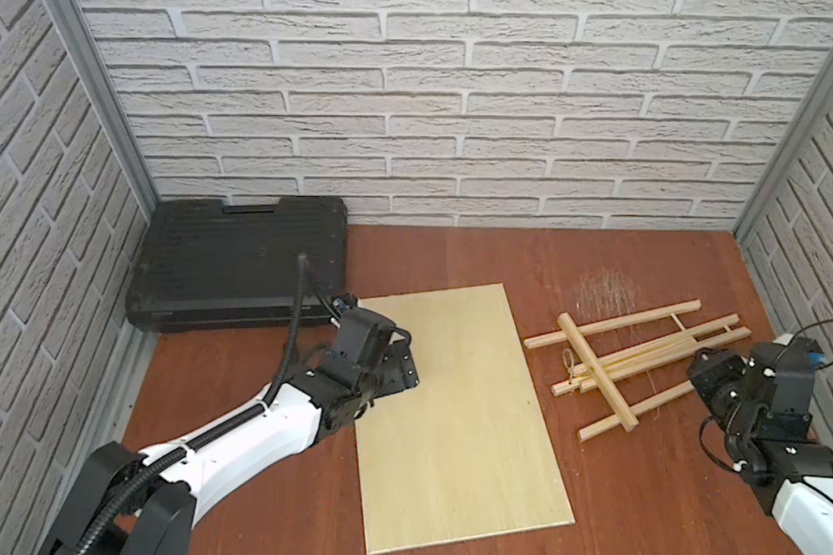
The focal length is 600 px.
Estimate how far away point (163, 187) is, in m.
1.181
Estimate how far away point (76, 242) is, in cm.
95.7
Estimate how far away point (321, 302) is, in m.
0.787
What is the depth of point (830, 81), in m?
0.976
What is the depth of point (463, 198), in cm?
120.8
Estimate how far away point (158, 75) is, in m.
1.006
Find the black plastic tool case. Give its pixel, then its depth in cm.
(206, 266), 107.3 cm
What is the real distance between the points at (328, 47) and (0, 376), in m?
0.667
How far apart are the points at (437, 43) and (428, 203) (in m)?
0.337
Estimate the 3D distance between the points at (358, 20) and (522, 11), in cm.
25.1
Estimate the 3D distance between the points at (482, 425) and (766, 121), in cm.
73.3
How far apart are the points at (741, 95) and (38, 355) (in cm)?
118.7
